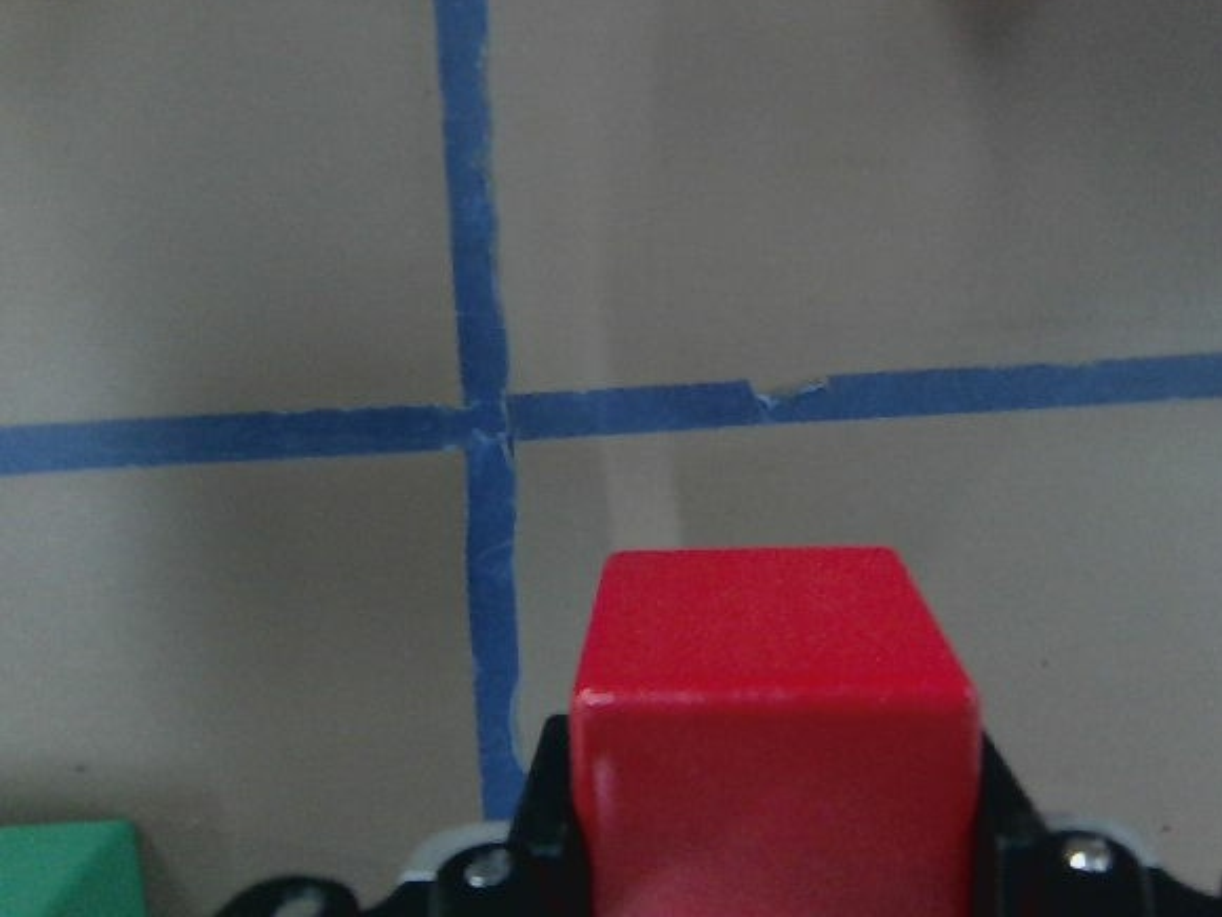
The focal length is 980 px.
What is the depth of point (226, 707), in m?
0.205
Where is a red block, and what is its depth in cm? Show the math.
Position in the image: (774, 711)
Opposite edges: (574, 732), (978, 732)
Apparent span = 978 - 574 = 404 px
True span: about 5.3 cm
Depth = focal length * true span / apparent span = 980 * 5.3 / 404 = 12.9 cm
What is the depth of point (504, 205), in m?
0.192
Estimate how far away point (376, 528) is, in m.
0.201
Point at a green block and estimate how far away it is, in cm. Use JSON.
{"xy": [76, 869], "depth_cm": 19.0}
